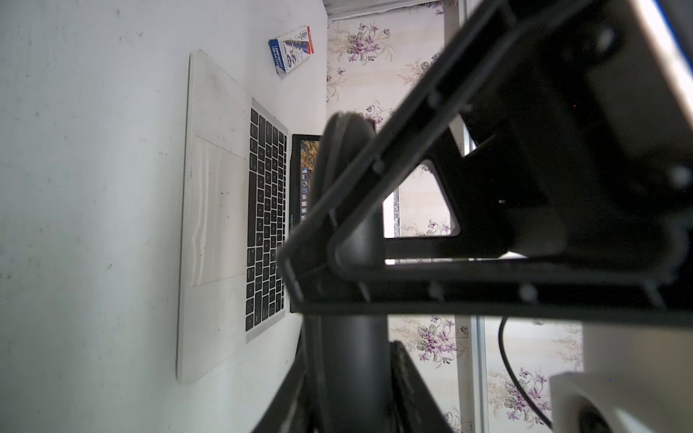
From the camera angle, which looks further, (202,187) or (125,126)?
(202,187)

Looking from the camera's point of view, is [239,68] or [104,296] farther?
[239,68]

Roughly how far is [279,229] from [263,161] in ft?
0.349

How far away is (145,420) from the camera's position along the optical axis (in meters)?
0.195

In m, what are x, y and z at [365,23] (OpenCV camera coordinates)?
(0.051, -0.549, 0.748)

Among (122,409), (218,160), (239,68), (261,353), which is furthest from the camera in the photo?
(261,353)

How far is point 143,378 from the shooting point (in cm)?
19.3

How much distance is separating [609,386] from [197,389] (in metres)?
0.310

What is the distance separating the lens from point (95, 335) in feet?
0.535

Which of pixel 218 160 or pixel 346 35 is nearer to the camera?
pixel 218 160

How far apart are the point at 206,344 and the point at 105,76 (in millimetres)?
233

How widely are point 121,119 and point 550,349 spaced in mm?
836

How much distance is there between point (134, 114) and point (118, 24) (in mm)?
59

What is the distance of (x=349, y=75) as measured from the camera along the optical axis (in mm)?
741

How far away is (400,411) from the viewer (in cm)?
7.2

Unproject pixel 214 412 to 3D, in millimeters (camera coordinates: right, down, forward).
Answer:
(-147, 201, 265)

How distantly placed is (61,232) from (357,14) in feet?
2.794

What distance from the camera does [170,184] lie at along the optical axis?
8.58 inches

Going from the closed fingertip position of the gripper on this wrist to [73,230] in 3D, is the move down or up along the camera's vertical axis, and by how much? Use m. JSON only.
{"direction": "up", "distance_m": 0.041}

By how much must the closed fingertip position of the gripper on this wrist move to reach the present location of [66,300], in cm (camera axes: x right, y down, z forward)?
(-17.5, -0.2, 5.5)

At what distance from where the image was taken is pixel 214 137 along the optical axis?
0.883ft

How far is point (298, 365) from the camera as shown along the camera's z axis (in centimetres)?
8.0

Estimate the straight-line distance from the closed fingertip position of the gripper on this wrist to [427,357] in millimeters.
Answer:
643

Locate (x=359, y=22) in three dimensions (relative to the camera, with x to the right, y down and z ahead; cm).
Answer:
(3.1, -55.5, 75.0)

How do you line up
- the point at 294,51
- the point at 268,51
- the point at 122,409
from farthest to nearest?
the point at 294,51 → the point at 268,51 → the point at 122,409

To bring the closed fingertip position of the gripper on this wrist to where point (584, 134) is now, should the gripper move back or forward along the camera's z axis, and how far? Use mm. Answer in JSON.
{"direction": "back", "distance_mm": 48}

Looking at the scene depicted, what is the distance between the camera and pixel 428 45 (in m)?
0.710
